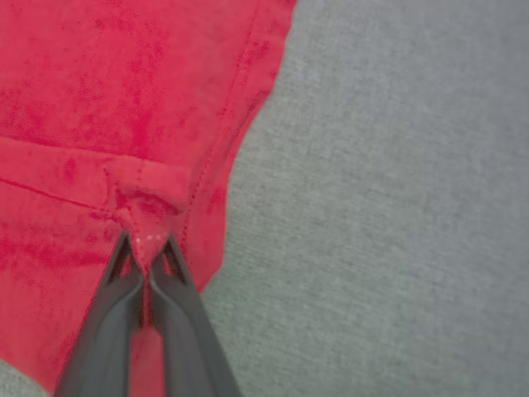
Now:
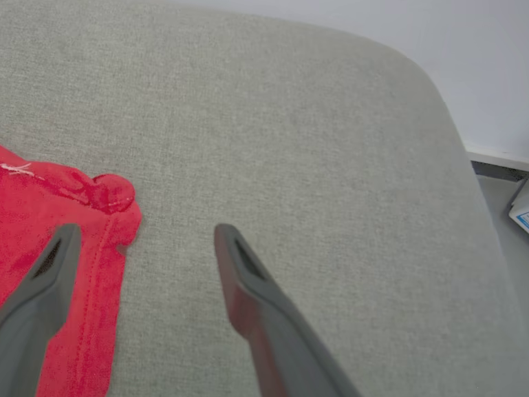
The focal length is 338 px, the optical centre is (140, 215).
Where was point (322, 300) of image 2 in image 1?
[496, 304]
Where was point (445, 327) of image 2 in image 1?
out of view
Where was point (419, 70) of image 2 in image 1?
out of view
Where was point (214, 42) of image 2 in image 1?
out of view
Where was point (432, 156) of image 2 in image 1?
out of view
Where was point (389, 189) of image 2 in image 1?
out of view
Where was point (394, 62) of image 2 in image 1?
out of view
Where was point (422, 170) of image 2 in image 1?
out of view
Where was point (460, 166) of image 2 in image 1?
out of view
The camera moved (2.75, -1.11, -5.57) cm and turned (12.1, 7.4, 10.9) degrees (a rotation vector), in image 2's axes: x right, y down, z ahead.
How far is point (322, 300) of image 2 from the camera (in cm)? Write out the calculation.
In image 1: (496, 304)
Lens distortion: too large to triangulate
Depth by eye ≈ 19.5 cm
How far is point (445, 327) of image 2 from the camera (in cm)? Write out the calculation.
In image 1: out of view, so can't triangulate
Depth by eye ≈ 19.9 cm
